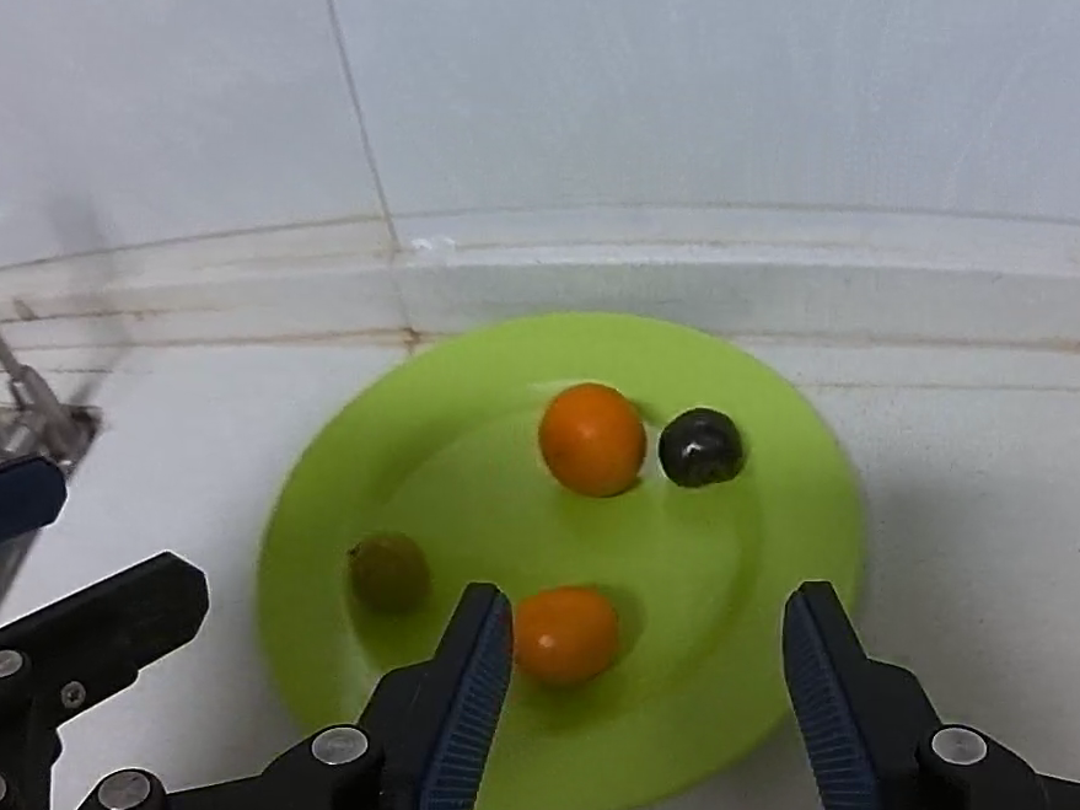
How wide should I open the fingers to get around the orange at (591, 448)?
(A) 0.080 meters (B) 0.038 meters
B

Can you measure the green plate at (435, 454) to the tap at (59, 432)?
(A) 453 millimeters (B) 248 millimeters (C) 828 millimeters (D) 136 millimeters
B

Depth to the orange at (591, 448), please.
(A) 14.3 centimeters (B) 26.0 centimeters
B

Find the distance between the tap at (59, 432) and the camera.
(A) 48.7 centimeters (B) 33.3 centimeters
B

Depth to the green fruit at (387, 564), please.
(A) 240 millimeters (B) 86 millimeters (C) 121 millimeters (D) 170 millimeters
A

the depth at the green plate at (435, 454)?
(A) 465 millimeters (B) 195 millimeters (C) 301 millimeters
C

